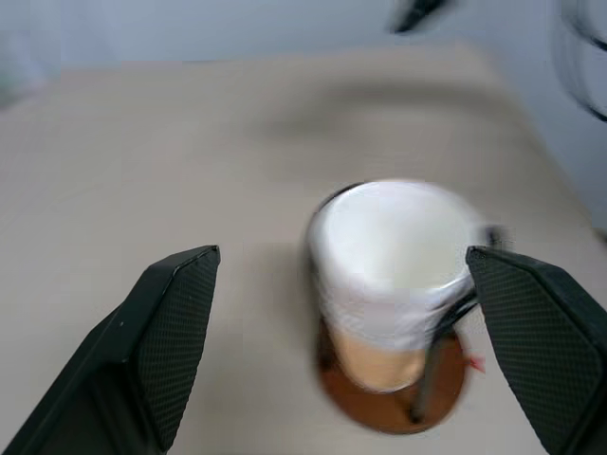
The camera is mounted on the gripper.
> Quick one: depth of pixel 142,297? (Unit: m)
About 0.068 m
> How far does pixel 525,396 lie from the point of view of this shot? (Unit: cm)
About 7.7 cm
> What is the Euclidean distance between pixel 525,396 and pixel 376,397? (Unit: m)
About 0.174 m
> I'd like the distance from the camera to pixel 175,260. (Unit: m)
About 0.083 m
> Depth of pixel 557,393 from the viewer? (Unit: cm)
About 6.7 cm
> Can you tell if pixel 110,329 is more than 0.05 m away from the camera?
Yes
